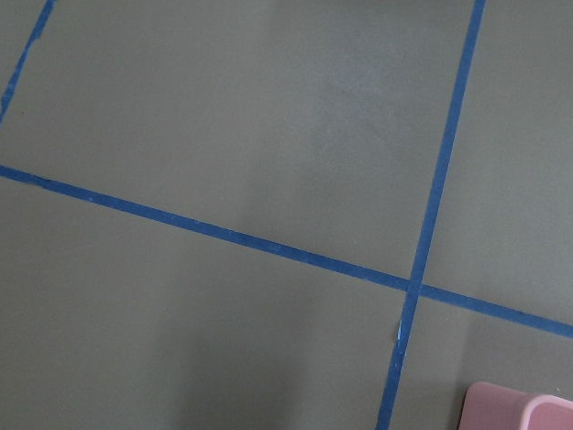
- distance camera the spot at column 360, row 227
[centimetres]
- 36.0 cm, roughly.
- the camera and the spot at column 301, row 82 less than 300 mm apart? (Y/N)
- N
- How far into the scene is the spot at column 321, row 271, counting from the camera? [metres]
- 0.353 m.
